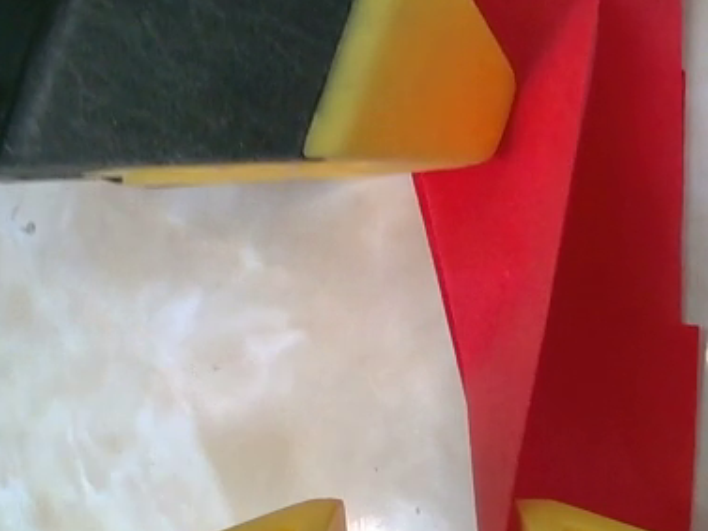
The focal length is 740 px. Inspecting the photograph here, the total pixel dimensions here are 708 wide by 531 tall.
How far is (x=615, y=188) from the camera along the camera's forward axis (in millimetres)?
114

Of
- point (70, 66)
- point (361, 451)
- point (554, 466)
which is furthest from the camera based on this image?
point (361, 451)

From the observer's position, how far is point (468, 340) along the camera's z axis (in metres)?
0.12

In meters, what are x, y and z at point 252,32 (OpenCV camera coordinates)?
(-0.011, -0.025, 0.080)

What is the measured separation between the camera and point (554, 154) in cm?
11.9

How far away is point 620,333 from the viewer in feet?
0.36

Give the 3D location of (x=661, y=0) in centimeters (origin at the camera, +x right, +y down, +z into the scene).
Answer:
(5.0, -4.3, 11.6)

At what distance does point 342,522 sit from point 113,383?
0.10m

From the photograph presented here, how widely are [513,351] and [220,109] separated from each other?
2.51 inches

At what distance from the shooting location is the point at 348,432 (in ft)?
0.45

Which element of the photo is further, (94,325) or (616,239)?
(94,325)

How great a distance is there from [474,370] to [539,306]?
16 mm

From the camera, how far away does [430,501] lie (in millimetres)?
126

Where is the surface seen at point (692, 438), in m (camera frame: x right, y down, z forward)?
(0.049, 0.025, 0.103)

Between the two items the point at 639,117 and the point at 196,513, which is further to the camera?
the point at 196,513

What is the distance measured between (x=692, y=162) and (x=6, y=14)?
0.09m

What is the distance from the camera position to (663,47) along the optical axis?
0.375 ft

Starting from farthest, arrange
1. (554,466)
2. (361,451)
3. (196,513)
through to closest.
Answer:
(196,513)
(361,451)
(554,466)

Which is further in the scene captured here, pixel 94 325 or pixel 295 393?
pixel 94 325

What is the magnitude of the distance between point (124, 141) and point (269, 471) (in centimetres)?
8.7

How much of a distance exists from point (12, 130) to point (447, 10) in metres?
0.05

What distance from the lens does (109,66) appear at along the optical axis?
3.01 inches

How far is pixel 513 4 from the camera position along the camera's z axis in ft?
0.42
